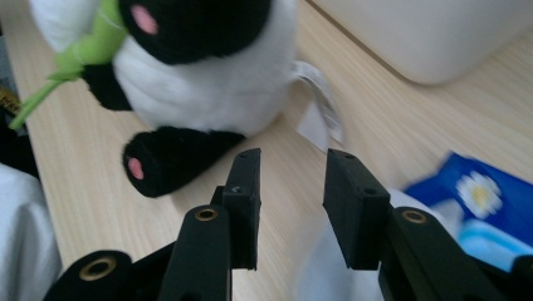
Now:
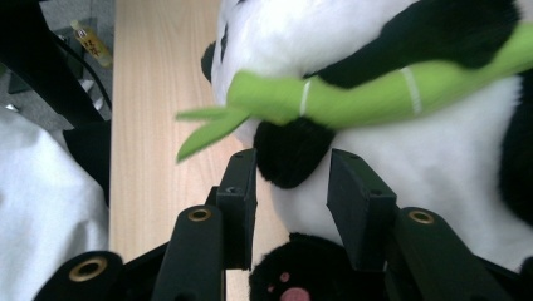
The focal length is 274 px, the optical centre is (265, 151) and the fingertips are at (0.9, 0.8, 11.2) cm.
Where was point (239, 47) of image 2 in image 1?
out of view
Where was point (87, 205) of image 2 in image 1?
[24, 191]
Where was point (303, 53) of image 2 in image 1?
out of view
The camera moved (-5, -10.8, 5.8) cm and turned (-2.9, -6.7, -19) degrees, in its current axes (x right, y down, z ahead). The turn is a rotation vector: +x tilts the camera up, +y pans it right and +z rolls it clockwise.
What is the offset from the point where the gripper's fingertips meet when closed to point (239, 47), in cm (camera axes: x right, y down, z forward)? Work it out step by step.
In image 1: out of view, so can't triangulate
Depth by eye ~ 13.3 cm
Right of the camera = (x - centre x) * depth / focal length = (239 - 265) * 13.3 / 274 = -1.3 cm
Down from the camera = (y - centre y) * depth / focal length = (47 - 151) * 13.3 / 274 = -5.0 cm
Offset = (right, down, depth) - fingertips = (-1.3, -5.0, 13.3) - (0.9, 0.8, 11.2) = (-2.2, -5.8, 2.1) cm
Between the fingers? no
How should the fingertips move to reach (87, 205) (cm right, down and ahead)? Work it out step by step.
In image 1: (24, 191)
Lens distortion: small
Without the rotation = (24, 191) rotated by (2.9, 6.7, 19) degrees = (77, 106)
Disparity in y = 106 - 205 = -99 px
Pixels from centre = 106 - 151 = -45 px
Depth = (focal length * move down - pixels from centre * move ahead) / disparity = (274 * (-10.8) - (-45) * 5.8) / (-99) = (-2959.2 - (-261)) / (-99) = -2698.2 / (-99) = 27.3 cm
Right of the camera ~ -18.0 cm
Down from the camera ~ 5.4 cm
Offset = (right, down, depth) - fingertips = (-18.0, 5.4, 27.3) - (0.9, 0.8, 11.2) = (-18.9, 4.6, 16.1) cm
Between the fingers? no
